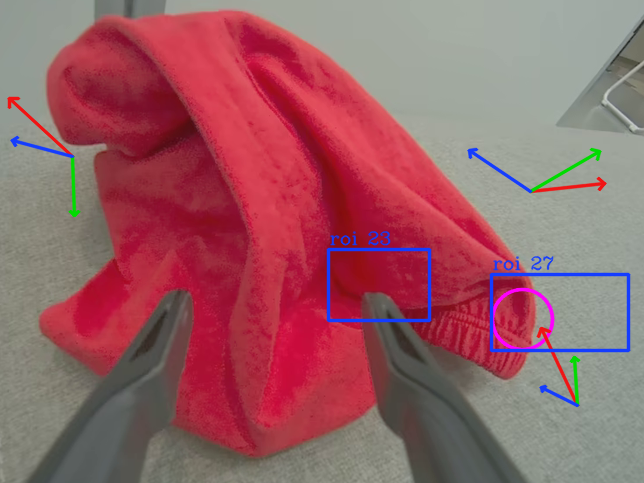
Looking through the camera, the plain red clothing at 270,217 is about 5 inches away.
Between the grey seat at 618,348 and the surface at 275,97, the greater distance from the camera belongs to the grey seat at 618,348.
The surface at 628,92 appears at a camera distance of 101 inches.
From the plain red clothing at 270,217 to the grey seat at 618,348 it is 10 inches.
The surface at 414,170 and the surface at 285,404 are 4 inches apart.
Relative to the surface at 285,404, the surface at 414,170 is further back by 1 inch.
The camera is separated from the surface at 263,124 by 5 inches.
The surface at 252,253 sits 4 inches from the camera.
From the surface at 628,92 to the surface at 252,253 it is 120 inches.
